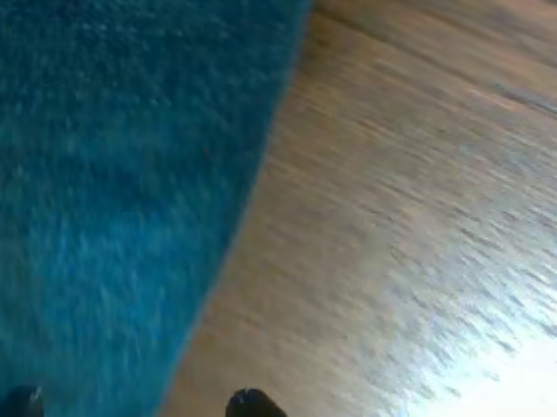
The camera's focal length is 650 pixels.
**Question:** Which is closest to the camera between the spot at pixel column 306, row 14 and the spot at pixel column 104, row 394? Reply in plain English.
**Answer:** When the spot at pixel column 306, row 14 and the spot at pixel column 104, row 394 are compared by distance to the camera, the closer is the spot at pixel column 306, row 14.

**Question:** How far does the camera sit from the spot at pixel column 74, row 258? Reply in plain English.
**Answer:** In camera coordinates, the spot at pixel column 74, row 258 has a depth of 12.0 centimeters.

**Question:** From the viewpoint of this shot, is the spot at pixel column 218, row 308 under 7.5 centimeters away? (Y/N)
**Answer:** N.

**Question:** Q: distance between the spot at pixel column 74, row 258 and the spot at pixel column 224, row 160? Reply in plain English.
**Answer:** Measured in 3D, the distance from the spot at pixel column 74, row 258 to the spot at pixel column 224, row 160 is 3.5 centimeters.

